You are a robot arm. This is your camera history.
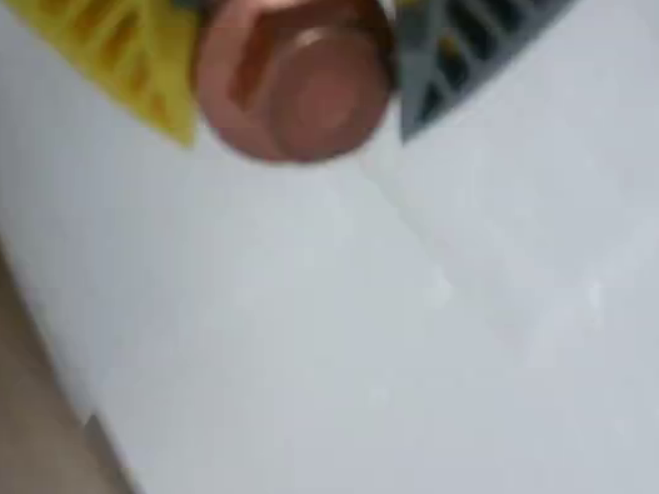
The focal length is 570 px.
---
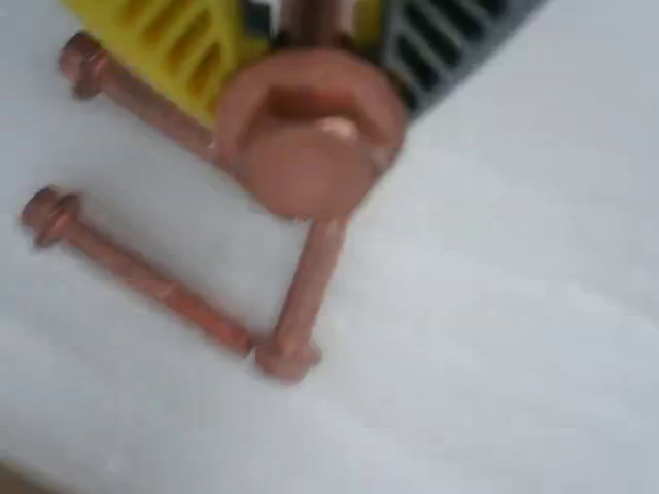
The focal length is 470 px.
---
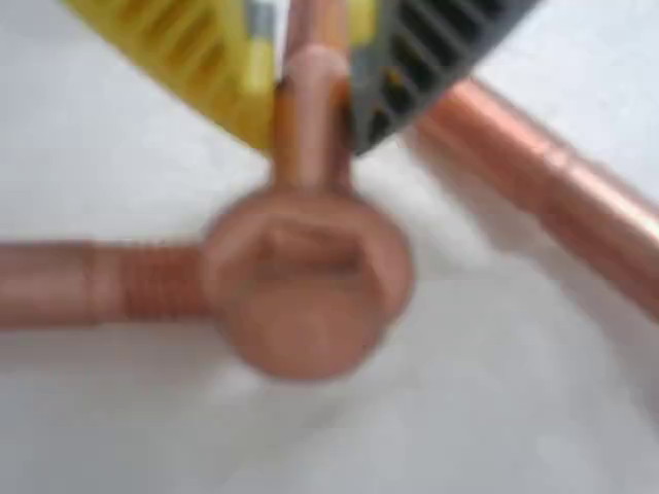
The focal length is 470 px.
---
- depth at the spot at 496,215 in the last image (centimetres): 12
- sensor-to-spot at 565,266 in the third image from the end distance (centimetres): 26
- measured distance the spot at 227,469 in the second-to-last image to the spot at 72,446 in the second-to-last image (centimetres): 7
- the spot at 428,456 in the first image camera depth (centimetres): 26
